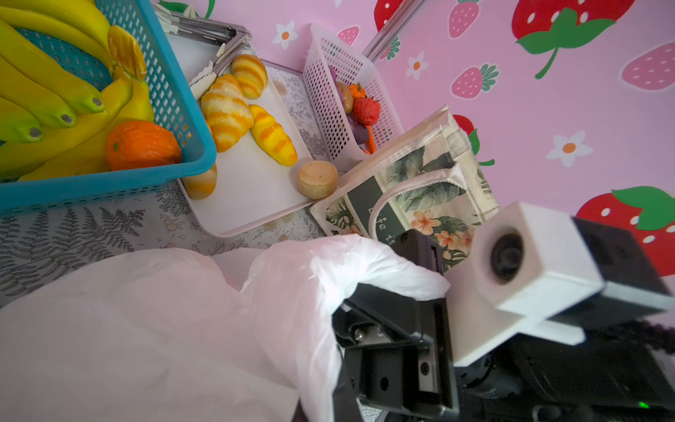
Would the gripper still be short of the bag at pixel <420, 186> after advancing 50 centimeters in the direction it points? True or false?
False
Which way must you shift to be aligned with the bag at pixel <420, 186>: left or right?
Right
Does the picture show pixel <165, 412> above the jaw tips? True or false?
False
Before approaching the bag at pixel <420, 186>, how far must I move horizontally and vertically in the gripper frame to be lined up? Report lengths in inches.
Right by 5.5 inches; down by 1.0 inches
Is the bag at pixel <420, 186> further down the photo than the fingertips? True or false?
False
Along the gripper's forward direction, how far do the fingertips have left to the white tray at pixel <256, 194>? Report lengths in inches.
About 12.6 inches
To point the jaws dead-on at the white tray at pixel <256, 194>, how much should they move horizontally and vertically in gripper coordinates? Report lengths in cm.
Left by 11.6 centimeters; down by 5.4 centimeters
